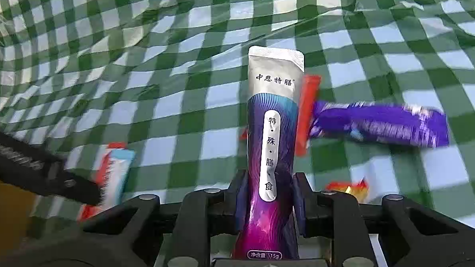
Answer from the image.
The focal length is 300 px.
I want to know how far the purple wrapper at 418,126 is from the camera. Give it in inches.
From the lens, the purple wrapper at 418,126 is about 7.0 in away.
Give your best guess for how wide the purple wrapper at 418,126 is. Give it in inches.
Side to side, the width of the purple wrapper at 418,126 is about 1.0 in.
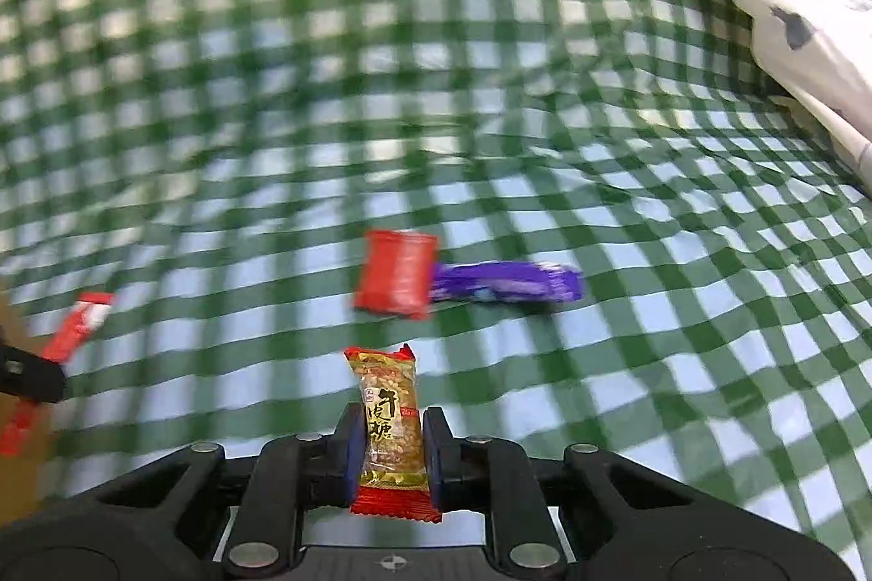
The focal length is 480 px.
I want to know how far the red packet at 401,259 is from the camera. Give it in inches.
From the lens, the red packet at 401,259 is about 14.3 in away.
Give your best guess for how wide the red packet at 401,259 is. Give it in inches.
Side to side, the width of the red packet at 401,259 is about 2.0 in.
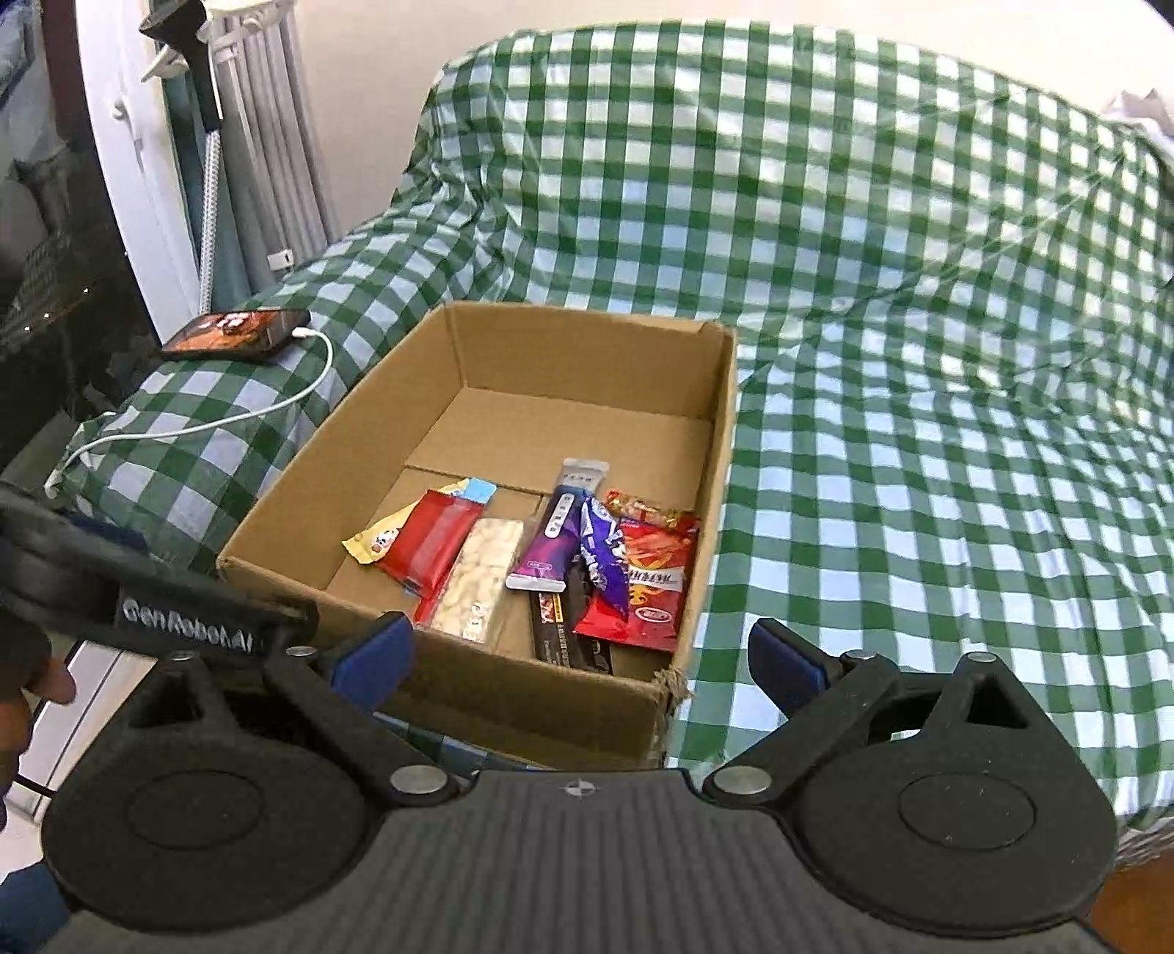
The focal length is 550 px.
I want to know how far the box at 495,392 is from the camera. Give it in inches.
From the lens, the box at 495,392 is about 22.3 in away.
